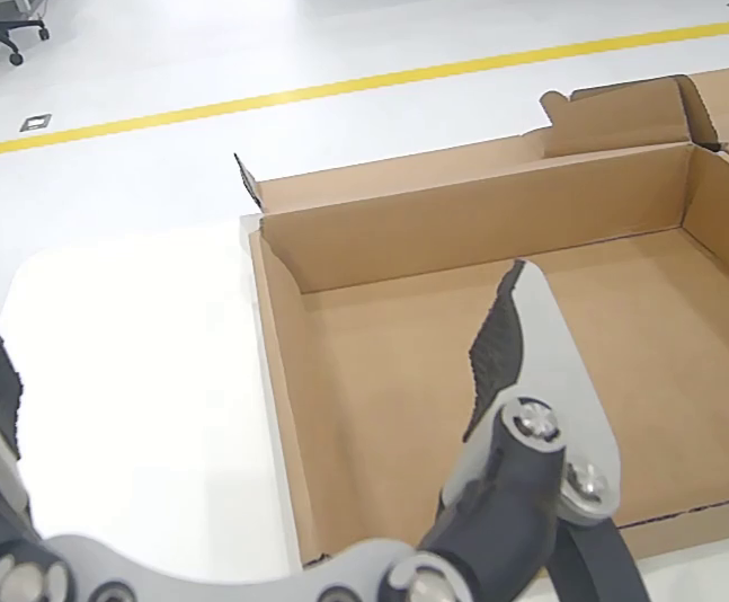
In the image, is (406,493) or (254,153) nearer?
(406,493)

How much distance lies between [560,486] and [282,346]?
219mm

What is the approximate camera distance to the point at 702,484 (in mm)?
320

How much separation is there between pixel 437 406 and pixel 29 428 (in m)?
0.265

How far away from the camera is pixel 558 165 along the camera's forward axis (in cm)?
40.8

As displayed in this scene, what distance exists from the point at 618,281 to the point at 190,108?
1.888 m

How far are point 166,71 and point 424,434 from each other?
7.601ft

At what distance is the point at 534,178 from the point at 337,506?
0.265m

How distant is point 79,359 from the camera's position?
14.58 inches

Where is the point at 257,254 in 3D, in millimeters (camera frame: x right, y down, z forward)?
(-67, -29, 344)

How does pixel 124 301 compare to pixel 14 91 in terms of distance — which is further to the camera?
pixel 14 91

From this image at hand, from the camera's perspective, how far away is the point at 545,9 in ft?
7.937

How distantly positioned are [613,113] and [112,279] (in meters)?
0.446

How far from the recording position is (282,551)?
0.301 m

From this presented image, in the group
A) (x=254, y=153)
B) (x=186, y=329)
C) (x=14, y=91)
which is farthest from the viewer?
(x=14, y=91)

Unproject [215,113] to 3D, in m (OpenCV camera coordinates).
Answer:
(-0.541, -0.703, 1.917)

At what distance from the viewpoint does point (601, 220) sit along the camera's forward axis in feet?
1.431

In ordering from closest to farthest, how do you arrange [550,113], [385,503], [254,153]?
[385,503]
[550,113]
[254,153]

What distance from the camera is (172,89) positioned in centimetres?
206.7

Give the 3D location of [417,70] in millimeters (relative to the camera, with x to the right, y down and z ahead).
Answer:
(213, -887, 2102)

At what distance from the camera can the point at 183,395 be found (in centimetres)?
35.9

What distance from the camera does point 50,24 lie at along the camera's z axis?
2.650 metres

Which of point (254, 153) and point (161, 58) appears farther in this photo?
point (161, 58)
